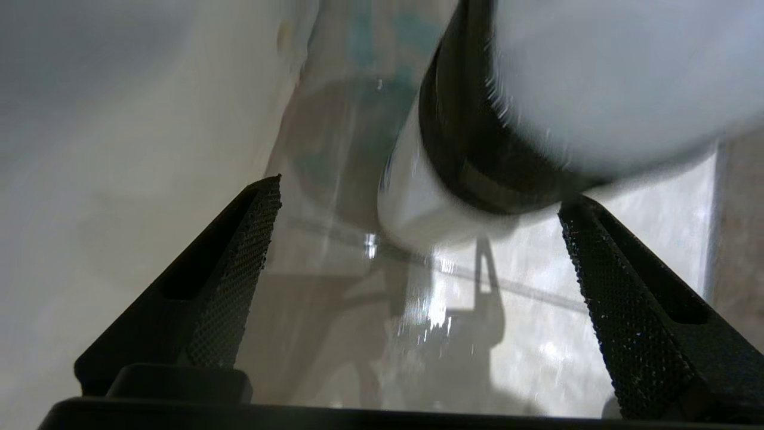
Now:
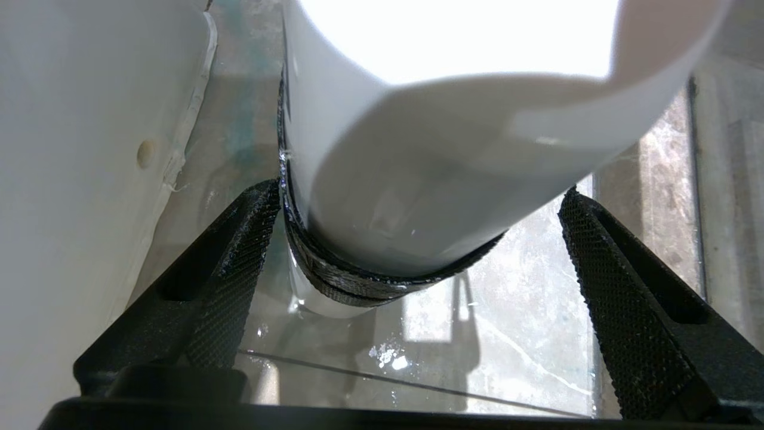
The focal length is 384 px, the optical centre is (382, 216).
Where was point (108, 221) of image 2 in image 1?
[253, 99]
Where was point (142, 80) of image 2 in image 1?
out of view
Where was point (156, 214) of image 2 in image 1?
[282, 105]
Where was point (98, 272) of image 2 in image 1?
[243, 148]
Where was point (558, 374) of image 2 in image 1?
hidden
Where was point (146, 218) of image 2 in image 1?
[275, 107]
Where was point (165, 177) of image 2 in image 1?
[291, 67]
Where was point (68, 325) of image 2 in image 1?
[222, 192]
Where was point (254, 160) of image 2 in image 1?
[374, 58]
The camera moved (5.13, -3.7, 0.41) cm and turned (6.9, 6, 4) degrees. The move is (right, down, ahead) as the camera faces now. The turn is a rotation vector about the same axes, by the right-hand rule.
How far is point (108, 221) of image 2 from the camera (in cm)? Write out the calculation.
In image 1: (253, 99)
Lens distortion: small
Without the rotation = (253, 99) rotated by (-6.9, -6, -4) degrees = (204, 155)
Disparity in x = 204 - 108 = 96 px
Pixels from centre = 204 - 382 = -178 px
Depth = (focal length · move right - pixels from centre · move ahead) / disparity = (384 · 5.13 - (-178) · 0.41) / 96 = (1969.92 - (-72.98)) / 96 = 2042.9 / 96 = 21.3 cm
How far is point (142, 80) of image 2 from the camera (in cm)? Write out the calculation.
In image 1: out of view, so can't triangulate
Depth ≈ 21.7 cm
